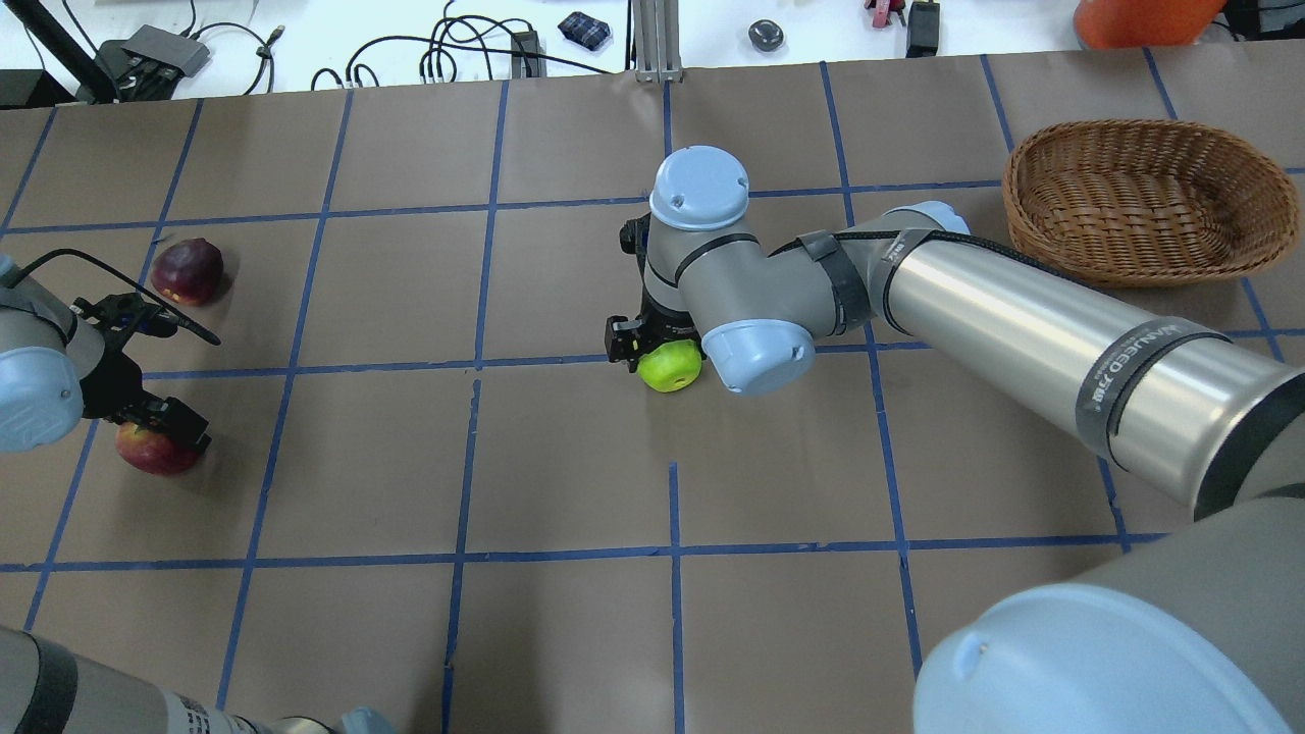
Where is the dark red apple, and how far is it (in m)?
(190, 271), 0.902 m
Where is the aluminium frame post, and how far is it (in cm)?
(656, 23), 97.3 cm
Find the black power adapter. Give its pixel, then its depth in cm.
(924, 17), 117.9 cm
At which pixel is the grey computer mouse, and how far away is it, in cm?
(766, 35), 119.5 cm
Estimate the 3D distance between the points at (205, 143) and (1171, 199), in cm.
136.5
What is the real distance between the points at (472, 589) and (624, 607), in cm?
16.8
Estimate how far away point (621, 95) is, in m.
1.065
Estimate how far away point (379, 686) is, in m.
0.745
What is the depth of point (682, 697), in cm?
72.1
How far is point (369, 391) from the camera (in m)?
0.890
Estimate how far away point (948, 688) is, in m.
0.225
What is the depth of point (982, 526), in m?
0.777
